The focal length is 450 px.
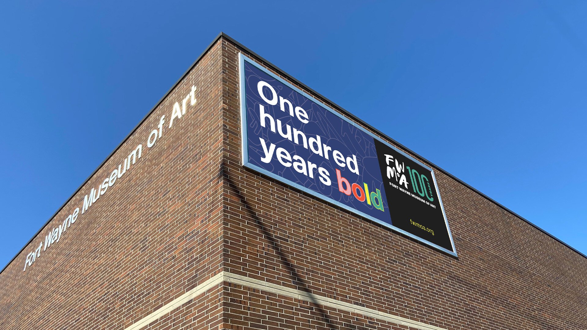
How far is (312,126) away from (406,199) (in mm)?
3424

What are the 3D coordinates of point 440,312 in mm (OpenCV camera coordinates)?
(3268, 3288, 10117)

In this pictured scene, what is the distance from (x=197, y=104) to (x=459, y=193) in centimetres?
898

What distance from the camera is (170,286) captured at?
7414 millimetres

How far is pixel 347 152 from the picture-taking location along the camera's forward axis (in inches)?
408

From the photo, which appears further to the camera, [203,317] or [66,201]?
[66,201]

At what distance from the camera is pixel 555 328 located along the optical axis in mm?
14164

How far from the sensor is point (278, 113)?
9180 mm

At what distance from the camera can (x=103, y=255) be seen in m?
9.91

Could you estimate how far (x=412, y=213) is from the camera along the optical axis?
11422 millimetres

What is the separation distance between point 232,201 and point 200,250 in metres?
0.90

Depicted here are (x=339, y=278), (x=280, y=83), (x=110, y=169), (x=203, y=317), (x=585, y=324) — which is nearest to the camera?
(x=203, y=317)

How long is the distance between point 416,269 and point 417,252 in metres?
0.50

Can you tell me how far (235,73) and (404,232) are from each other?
210 inches

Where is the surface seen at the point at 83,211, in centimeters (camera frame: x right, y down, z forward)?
(-558, 124, 1203)

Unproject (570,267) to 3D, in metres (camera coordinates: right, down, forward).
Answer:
(10.86, 4.01, 17.77)

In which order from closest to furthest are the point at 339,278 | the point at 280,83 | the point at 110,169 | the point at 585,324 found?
the point at 339,278 → the point at 280,83 → the point at 110,169 → the point at 585,324

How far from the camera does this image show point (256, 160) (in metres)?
8.12

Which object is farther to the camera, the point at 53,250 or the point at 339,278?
the point at 53,250

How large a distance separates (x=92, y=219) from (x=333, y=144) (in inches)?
246

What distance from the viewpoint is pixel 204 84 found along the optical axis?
9055 mm

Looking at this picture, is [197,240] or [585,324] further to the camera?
[585,324]

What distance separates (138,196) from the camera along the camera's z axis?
31.8ft
